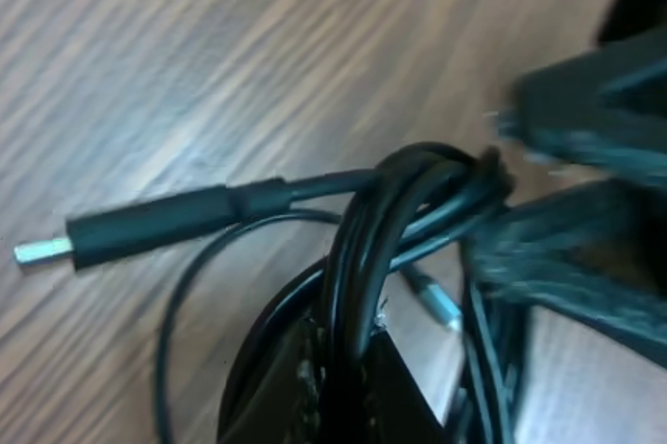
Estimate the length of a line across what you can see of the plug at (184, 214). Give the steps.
Real size ~ 11.3 cm
Edges: (16, 260), (290, 187)
Size in pixels = sqrt((290 - 16)**2 + (260 - 187)**2) = 284 px
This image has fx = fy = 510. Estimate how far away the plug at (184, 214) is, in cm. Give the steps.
Distance from the camera = focal length * real size / size in pixels = 510 * 11.3 / 284 = 20.3 cm
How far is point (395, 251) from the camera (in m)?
0.10
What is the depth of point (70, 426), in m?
0.19
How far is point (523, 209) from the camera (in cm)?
13.3
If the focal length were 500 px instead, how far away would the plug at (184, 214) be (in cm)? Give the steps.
Distance from the camera = focal length * real size / size in pixels = 500 * 11.3 / 284 = 19.9 cm
